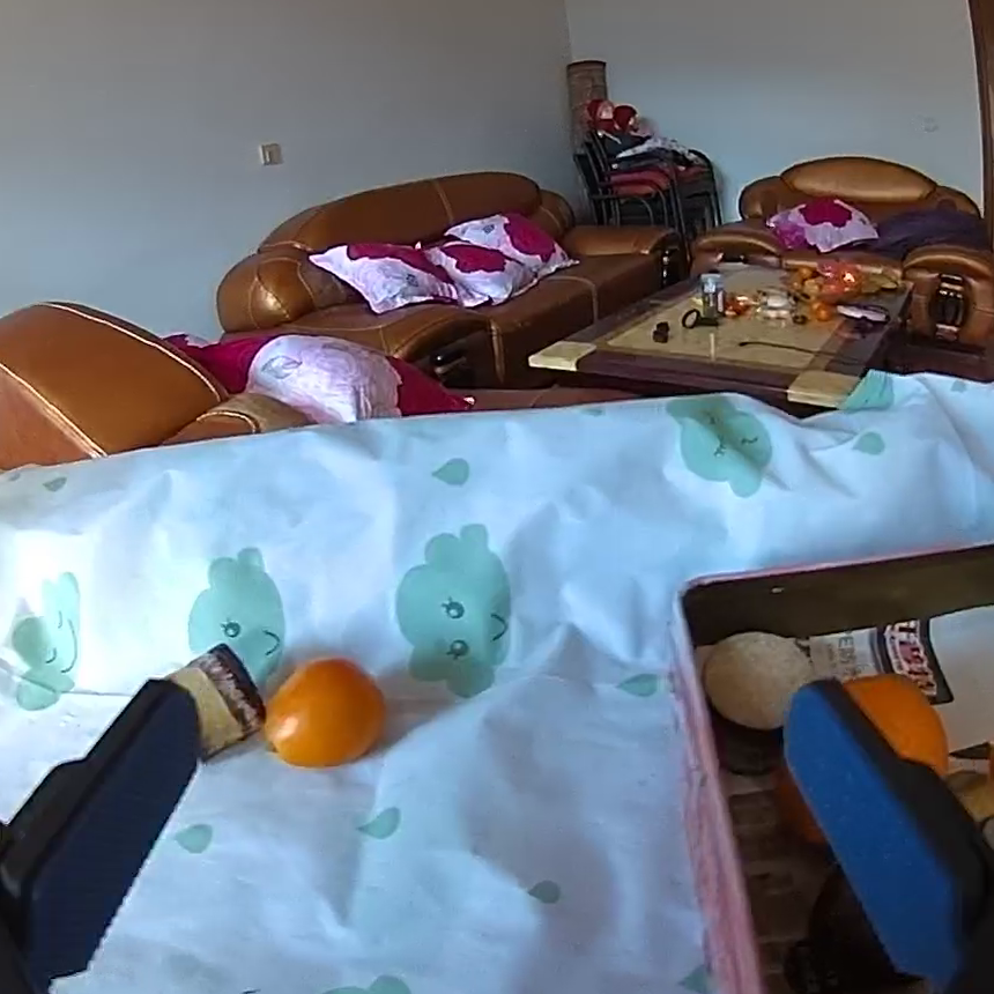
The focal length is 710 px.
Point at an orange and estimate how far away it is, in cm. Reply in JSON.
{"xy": [327, 713], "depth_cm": 21.0}
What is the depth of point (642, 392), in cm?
155.0
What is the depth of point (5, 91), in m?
1.616
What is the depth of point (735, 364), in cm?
149.1
